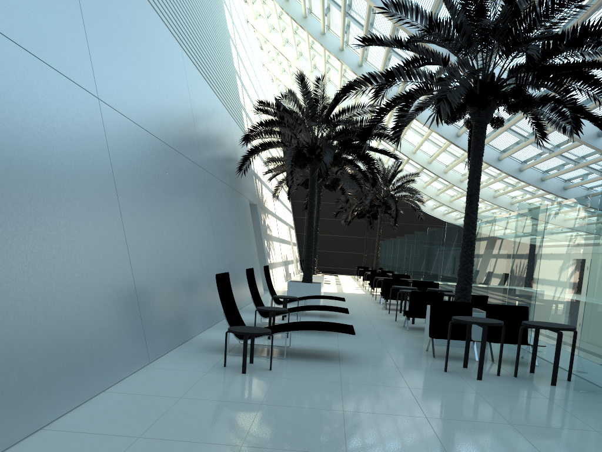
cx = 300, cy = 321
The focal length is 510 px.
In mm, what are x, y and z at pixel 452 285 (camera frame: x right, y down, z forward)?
(4392, -1036, 14869)

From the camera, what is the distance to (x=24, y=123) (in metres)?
4.51

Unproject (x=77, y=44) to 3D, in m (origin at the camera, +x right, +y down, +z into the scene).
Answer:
(-2.54, -3.15, 5.83)

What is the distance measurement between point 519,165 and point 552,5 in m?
14.0

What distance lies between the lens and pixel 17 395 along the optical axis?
3.87 metres

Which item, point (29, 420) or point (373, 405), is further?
point (373, 405)

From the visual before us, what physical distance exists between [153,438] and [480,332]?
6960 millimetres

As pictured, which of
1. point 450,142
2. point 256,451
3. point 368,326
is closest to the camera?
point 256,451

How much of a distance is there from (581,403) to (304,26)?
19316mm

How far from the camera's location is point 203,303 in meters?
9.56

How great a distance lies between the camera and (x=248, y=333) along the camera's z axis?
20.7ft

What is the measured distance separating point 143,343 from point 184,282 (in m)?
2.31

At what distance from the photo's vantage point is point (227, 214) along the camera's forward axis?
522 inches

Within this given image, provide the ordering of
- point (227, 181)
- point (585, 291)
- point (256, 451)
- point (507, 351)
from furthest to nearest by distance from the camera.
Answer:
point (227, 181) → point (507, 351) → point (585, 291) → point (256, 451)

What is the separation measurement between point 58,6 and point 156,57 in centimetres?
358

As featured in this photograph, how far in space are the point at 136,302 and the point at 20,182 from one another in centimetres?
231

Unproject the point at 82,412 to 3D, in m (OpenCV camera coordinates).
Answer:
(-1.94, 0.81, 4.55)

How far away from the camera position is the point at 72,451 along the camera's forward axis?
12.2ft

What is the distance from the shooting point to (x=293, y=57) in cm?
2621

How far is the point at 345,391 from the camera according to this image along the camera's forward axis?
19.2 ft

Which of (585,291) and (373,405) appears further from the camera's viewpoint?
(585,291)

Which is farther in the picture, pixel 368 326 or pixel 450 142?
pixel 450 142

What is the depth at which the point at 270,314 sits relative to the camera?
8.86m
